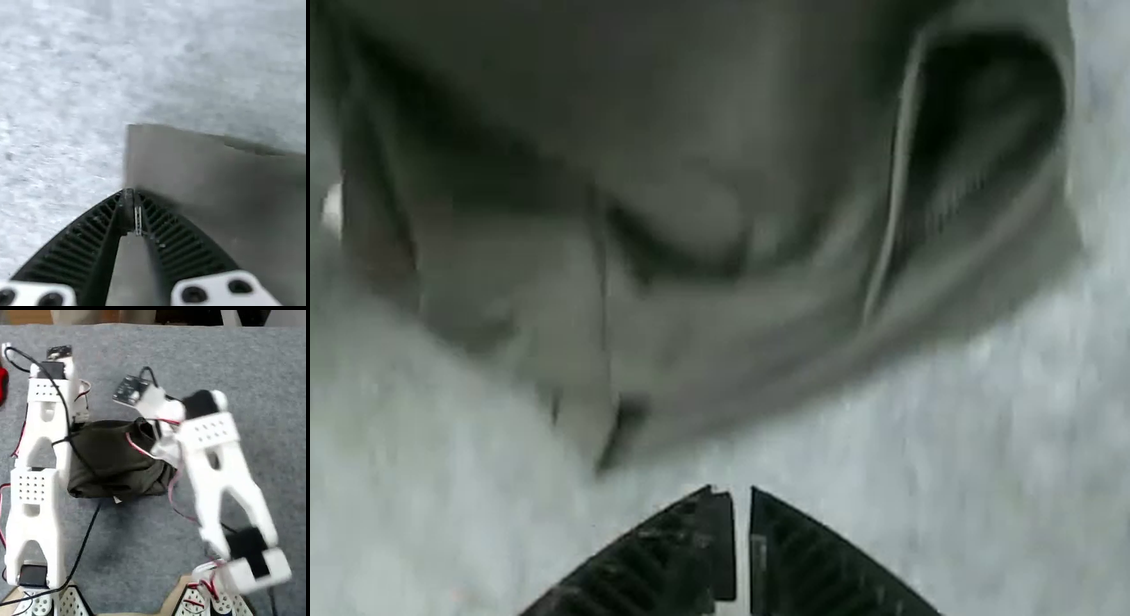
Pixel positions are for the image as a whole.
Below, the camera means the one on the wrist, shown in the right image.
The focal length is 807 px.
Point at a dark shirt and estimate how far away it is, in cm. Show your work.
Location: (706, 199)
Edges: (328, 227), (1075, 227)
Size in pixels = 1075 - 328 = 747 px
Real size ≈ 18.6 cm
Depth = focal length * real size / size in pixels = 807 * 18.6 / 747 = 20.1 cm
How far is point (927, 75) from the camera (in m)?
0.197
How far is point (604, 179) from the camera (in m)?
0.198
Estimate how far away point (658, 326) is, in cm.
21.0
